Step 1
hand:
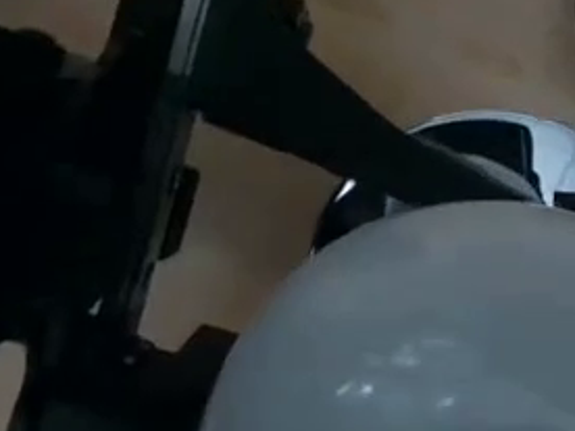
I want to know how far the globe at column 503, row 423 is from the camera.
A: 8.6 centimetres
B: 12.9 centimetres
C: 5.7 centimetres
C
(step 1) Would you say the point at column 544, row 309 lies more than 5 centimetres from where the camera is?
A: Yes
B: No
A
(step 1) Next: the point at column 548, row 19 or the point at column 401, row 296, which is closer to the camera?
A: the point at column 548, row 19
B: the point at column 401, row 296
B
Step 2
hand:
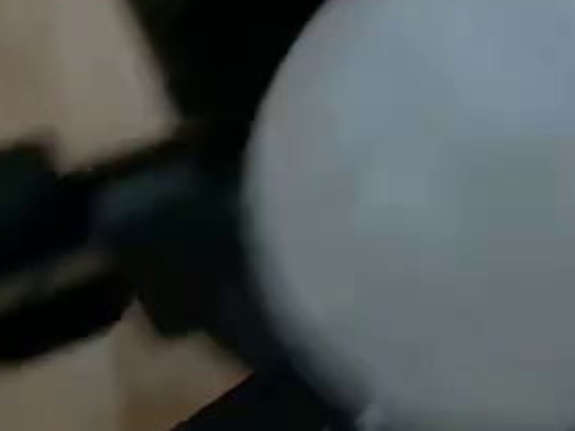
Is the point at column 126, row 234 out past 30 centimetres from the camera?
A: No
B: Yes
A
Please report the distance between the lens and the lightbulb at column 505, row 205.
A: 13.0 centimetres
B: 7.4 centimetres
B
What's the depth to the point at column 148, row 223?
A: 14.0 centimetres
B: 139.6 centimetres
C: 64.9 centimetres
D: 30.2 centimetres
A
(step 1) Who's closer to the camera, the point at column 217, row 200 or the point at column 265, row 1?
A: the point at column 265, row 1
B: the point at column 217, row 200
A
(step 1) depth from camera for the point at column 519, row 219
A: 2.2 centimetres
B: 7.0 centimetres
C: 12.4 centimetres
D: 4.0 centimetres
B
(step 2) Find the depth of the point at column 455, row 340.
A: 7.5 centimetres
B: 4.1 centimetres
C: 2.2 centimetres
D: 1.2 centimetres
A
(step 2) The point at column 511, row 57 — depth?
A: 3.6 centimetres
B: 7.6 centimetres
B
